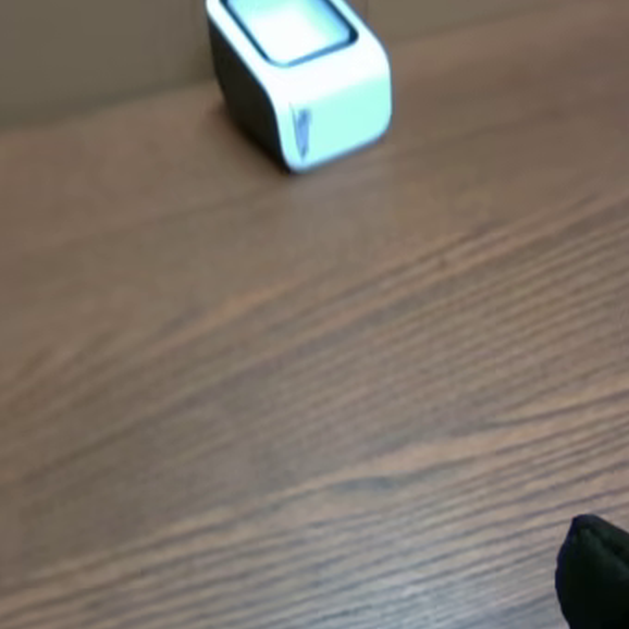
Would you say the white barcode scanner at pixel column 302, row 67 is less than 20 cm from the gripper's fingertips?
no

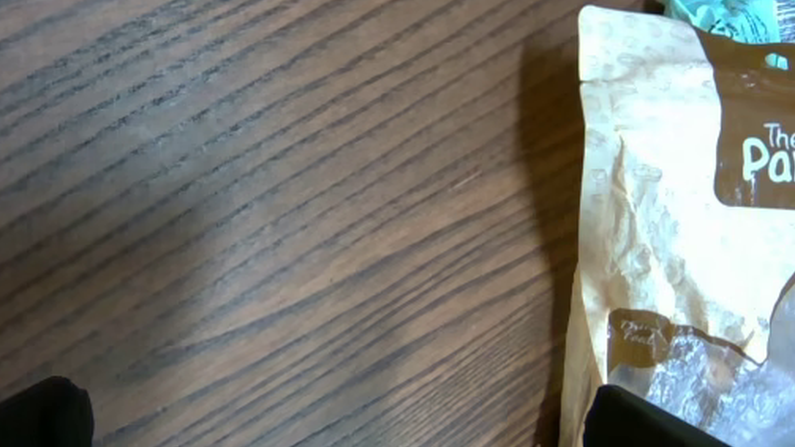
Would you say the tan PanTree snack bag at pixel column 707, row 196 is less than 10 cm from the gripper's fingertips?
no

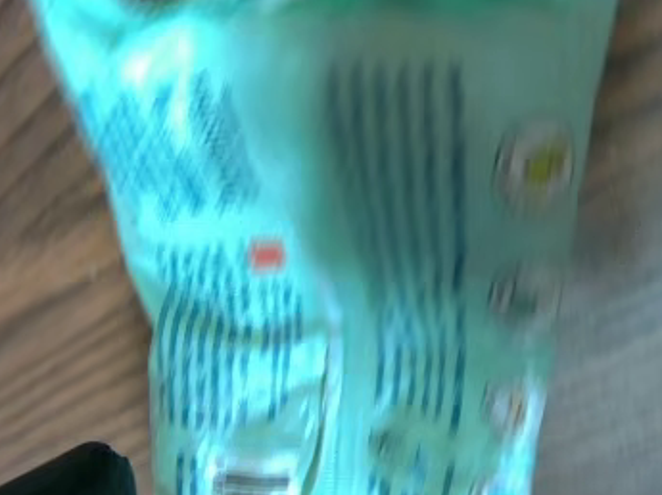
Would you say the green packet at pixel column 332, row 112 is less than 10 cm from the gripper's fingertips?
yes

